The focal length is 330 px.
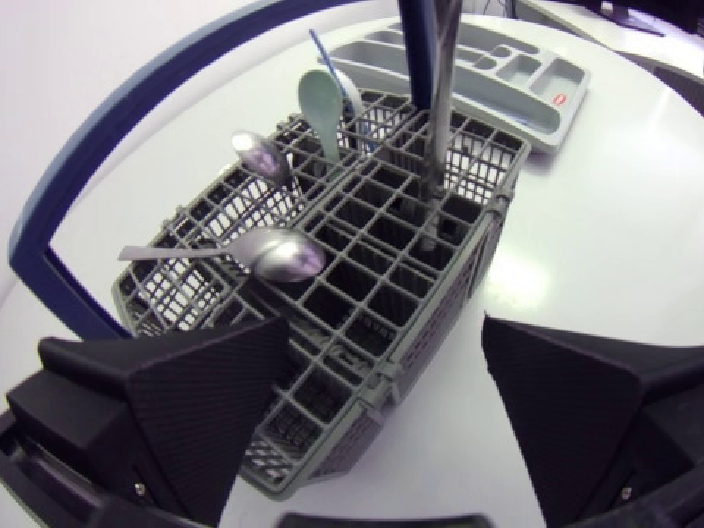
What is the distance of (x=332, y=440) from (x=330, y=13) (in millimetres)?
889

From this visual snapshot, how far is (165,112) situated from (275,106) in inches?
9.78

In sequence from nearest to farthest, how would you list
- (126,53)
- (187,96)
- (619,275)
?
(619,275)
(126,53)
(187,96)

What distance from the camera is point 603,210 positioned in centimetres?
26.8

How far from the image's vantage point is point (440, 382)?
0.716 feet

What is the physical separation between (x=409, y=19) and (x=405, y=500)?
0.290 m

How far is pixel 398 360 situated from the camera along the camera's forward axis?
0.116 m

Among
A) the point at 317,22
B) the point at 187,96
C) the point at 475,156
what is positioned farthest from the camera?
the point at 317,22

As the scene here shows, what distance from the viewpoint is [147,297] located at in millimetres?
155

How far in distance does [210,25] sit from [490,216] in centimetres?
13.9

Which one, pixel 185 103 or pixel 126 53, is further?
pixel 185 103

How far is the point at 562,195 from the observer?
11.28 inches

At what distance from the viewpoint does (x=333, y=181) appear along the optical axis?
183 millimetres

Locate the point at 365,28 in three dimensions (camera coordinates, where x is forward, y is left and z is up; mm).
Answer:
(634, -20, 546)

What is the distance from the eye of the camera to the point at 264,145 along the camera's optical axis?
0.155m

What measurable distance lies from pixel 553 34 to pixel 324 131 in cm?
78.6

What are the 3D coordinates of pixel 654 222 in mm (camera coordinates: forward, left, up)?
(247, -326, 39)

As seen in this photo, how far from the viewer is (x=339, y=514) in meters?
0.177

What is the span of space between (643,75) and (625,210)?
0.522m

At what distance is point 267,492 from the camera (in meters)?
0.094

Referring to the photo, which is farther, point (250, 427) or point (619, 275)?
point (619, 275)

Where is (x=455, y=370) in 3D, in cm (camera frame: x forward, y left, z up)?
(22.0, -7.2, -7.7)

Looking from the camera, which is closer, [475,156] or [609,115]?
[475,156]
